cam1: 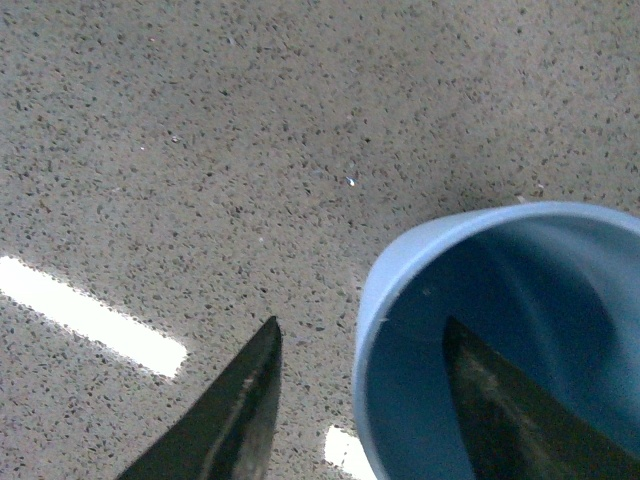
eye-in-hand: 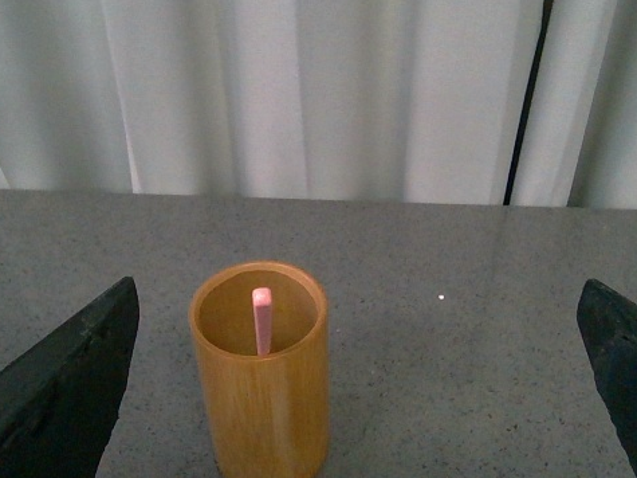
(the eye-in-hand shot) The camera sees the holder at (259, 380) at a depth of 28.1 centimetres.
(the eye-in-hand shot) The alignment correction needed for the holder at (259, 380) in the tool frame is 3.2 centimetres to the left and 16.5 centimetres down.
